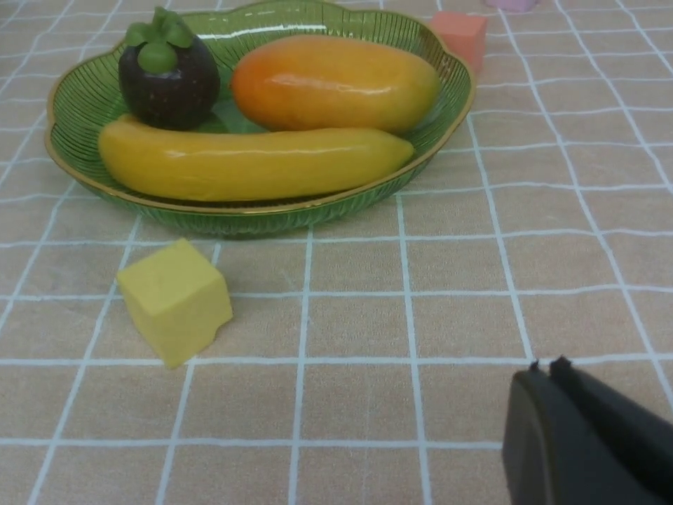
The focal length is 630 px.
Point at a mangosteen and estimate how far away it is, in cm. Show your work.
Position in the image: (167, 64)
Endpoints: (127, 105), (204, 44)
Size in pixels = √((204 - 127)² + (105 - 44)²) = 98 px
Physical size ≈ 6.1 cm
Distance = focal length · physical size / size in pixels = 630 · 6.1 / 98 = 39.2 cm
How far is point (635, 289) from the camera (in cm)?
29.0
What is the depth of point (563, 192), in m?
0.344
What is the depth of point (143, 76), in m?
0.381
